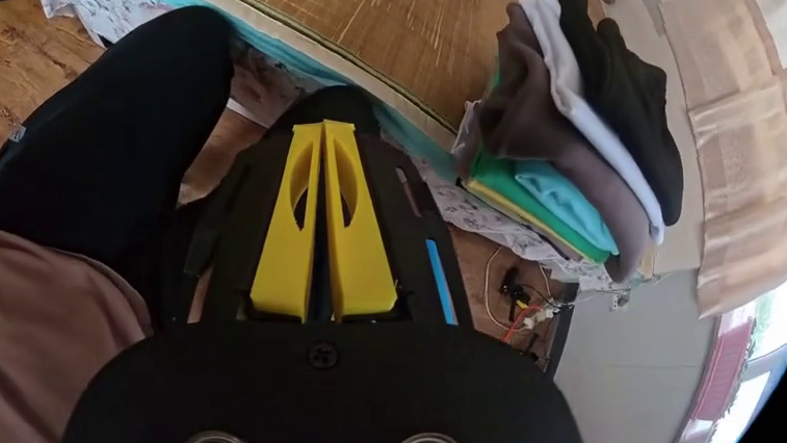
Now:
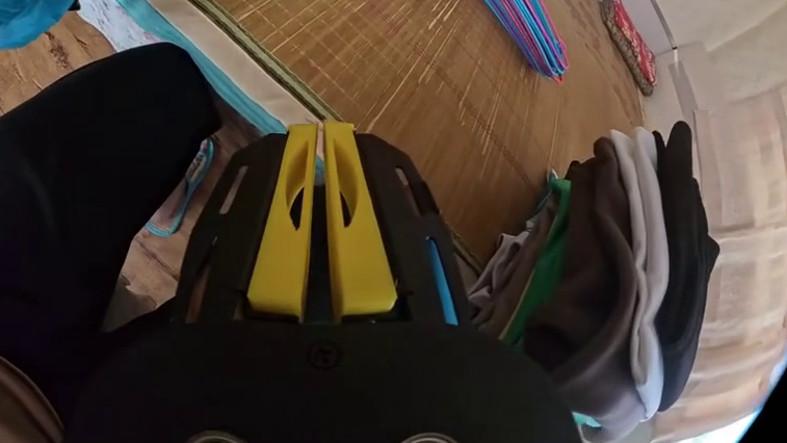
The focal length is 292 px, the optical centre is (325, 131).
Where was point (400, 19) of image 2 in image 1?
out of view
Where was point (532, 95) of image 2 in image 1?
[474, 5]
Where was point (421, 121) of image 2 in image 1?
[378, 29]
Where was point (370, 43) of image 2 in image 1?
out of view
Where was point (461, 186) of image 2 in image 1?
[421, 69]
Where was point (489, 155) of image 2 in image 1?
[441, 48]
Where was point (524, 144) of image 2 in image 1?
[473, 40]
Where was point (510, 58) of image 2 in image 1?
out of view
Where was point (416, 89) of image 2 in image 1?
[370, 10]
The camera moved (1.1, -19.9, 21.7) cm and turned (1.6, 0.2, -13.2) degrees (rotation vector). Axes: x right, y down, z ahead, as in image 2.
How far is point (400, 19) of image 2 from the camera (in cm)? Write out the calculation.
Match in image 1: out of view, so can't triangulate
Estimated depth ≈ 64.3 cm
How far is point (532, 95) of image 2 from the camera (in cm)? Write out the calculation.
Match in image 1: (474, 5)
Lens distortion: too large to triangulate
Estimated depth ≈ 80.3 cm
